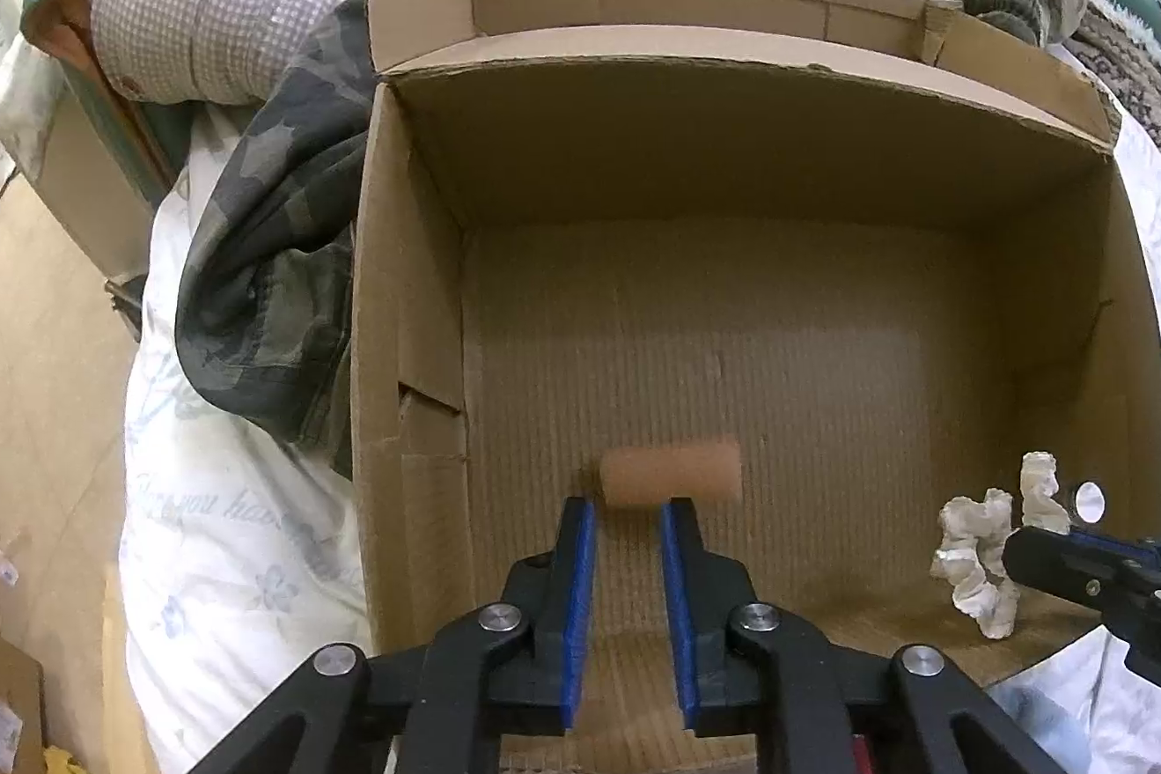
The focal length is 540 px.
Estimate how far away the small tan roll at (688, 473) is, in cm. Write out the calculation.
Actual size: about 5.1 cm
Edge pixels: (601, 481), (740, 469)
Apparent size = sqrt((740 - 601)^2 + (481 - 469)^2) = 140 px
Depth = focal length * actual size / apparent size = 540 * 5.1 / 140 = 19.7 cm
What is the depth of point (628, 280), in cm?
22.4
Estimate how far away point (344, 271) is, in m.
0.193
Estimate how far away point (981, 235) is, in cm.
24.2
